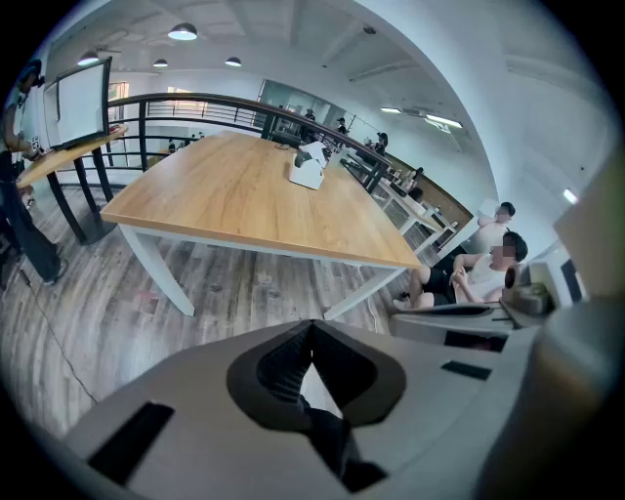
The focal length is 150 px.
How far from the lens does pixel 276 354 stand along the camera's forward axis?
0.218ft

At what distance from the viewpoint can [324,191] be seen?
1.924ft

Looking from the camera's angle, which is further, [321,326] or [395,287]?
[395,287]

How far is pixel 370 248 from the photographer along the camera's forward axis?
43.8cm

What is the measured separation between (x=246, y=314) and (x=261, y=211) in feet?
2.478

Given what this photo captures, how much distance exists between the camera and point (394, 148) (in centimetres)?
482.1

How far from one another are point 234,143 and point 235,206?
592 millimetres

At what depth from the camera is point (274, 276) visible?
1.094 m

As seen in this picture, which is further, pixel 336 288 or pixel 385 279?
pixel 336 288

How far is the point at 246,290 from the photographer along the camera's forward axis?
3.062 ft

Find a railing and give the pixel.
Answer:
(194, 103)

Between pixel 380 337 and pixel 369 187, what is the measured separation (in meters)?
1.919

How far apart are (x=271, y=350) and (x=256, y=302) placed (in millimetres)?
965

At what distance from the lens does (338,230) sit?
42.5cm

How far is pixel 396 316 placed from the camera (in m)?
0.118

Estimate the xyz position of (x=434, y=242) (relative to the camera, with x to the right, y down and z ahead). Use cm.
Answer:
(379.6, -22.8, 384.2)

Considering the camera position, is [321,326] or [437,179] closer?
[321,326]

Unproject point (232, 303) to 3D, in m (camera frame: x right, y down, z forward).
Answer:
(-0.505, 0.339, 0.840)
